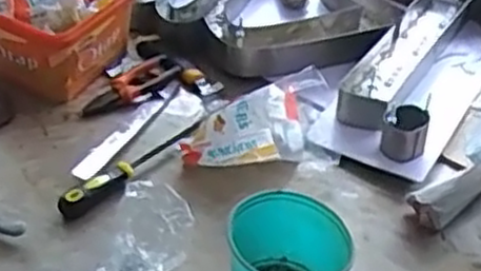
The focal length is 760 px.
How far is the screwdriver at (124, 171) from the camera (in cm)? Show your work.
Edges: (59, 213), (202, 118)
Actual size across the view ≈ 21.8 cm
Apparent size = √((202 - 59)² + (213 - 118)²) = 172 px
Distance from the camera = focal length × actual size / apparent size = 760 × 21.8 / 172 = 96.3 cm
